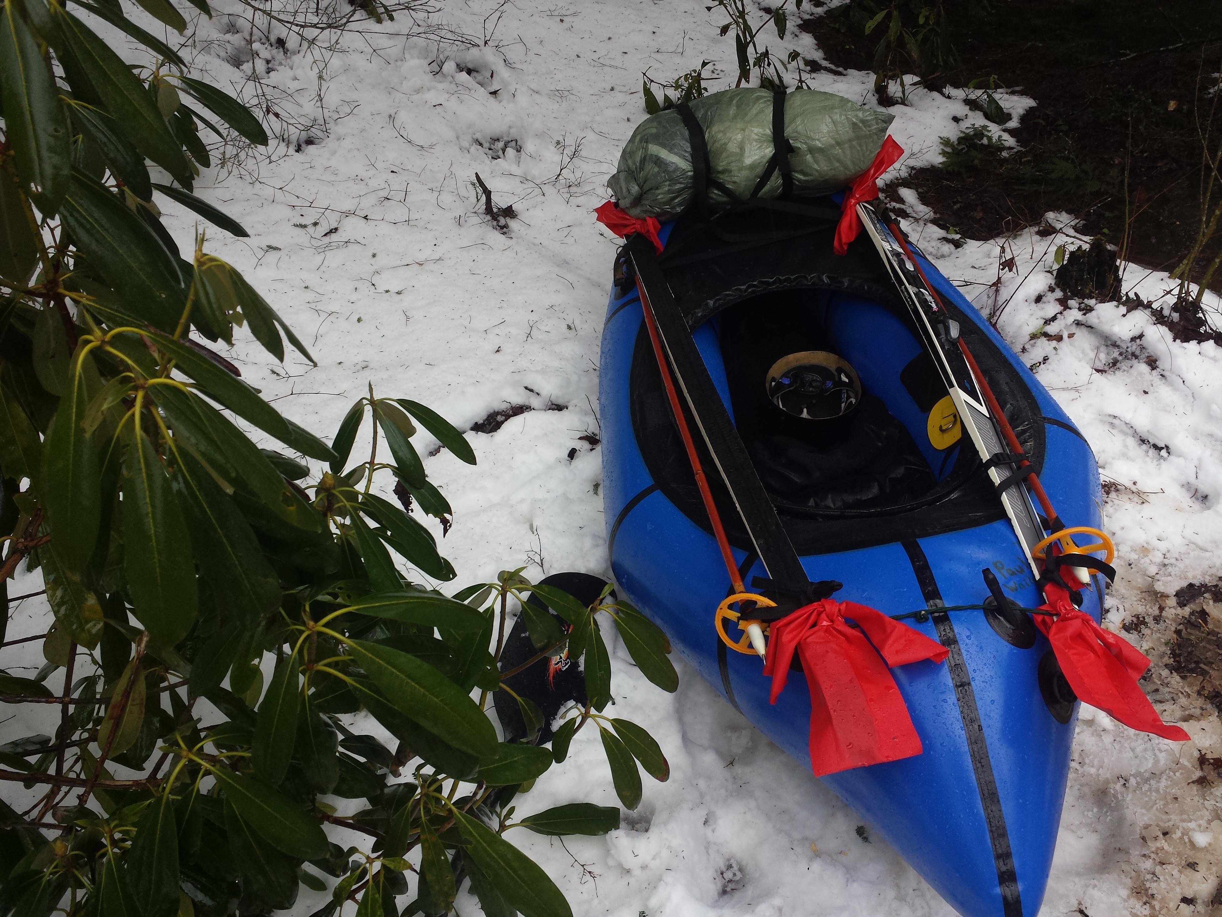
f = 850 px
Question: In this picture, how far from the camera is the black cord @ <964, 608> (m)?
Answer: roughly 1.30 m

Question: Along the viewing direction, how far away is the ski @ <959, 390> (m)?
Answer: roughly 1.60 m

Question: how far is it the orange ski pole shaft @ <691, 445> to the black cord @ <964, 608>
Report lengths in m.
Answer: roughly 0.57 m

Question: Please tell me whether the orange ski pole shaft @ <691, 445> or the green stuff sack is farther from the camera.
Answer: the green stuff sack

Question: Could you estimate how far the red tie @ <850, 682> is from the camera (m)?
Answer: roughly 1.23 m

